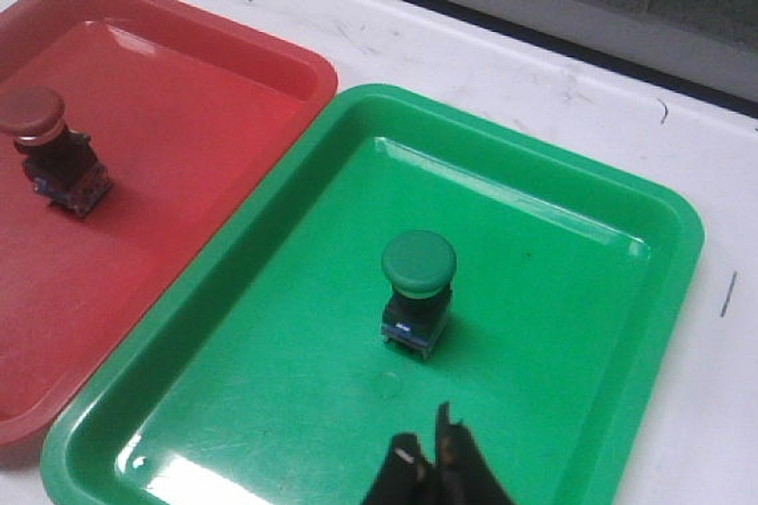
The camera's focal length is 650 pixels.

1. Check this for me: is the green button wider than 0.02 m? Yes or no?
yes
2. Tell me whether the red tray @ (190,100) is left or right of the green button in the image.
left
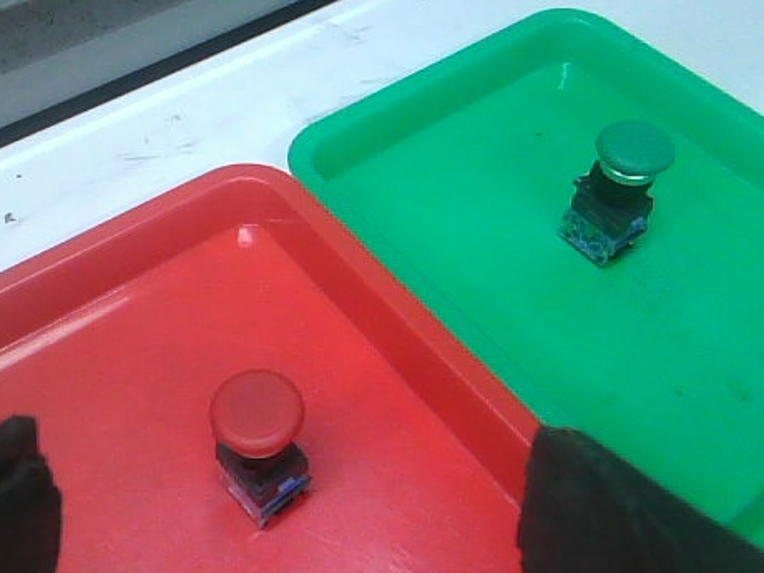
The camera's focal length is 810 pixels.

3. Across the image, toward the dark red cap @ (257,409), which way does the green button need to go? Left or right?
left
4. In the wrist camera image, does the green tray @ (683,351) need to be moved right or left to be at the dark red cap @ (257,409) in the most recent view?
left
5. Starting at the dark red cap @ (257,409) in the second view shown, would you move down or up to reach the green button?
up
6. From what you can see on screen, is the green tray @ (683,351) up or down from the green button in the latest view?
down
